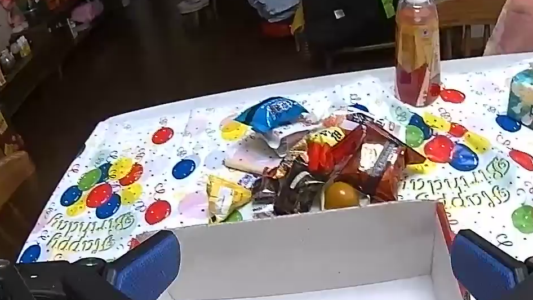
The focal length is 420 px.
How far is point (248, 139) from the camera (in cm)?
64.3
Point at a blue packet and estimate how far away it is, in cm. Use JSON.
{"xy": [275, 112], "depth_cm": 58.3}
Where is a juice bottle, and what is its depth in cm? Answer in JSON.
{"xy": [416, 16], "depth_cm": 58.0}
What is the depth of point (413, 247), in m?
0.383
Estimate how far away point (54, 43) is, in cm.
280.9
